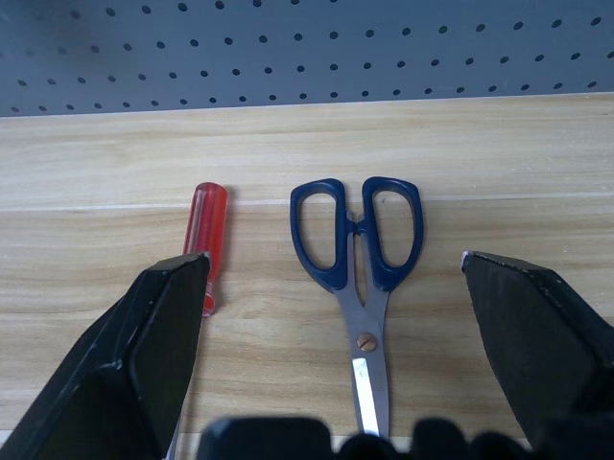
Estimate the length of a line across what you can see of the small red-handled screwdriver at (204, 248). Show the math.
Actual span ≈ 2.3 cm
Endpoints: (184, 246), (223, 251)
Apparent span = √((223 - 184)² + (251 - 246)²) = 39 px
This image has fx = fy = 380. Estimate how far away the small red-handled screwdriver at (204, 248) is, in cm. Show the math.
Depth = focal length · actual span / apparent span = 380 · 2.3 / 39 = 22.4 cm
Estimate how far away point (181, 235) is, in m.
0.242
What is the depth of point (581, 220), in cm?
21.8
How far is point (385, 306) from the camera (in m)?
0.202
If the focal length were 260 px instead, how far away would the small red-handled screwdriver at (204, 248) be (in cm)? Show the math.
Depth = focal length · actual span / apparent span = 260 · 2.3 / 39 = 15.3 cm
